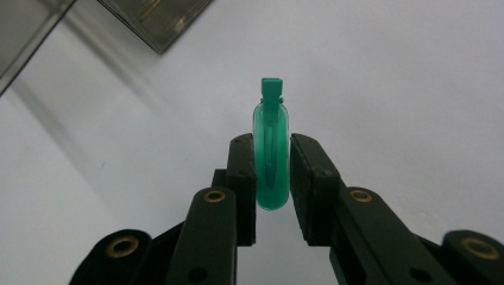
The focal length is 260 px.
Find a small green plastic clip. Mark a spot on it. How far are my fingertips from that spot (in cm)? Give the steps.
Where the fingertips would meet: at (272, 157), depth ≈ 11.2 cm
Small green plastic clip: at (270, 113), depth ≈ 9.5 cm
Forward = object depth - fingertip depth = 9.5 - 11.2 = -1.7 cm
Right of the fingertips ≈ -0.2 cm
Down from the fingertips ≈ -1.7 cm
Straight-line distance = sqrt(forward^2 + right^2 + down^2) = sqrt((-1.7)^2 + (-0.2)^2 + (-1.7)^2) = 2.4 cm
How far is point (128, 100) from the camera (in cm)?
19.2
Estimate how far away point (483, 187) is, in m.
0.14
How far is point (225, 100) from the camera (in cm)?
17.8
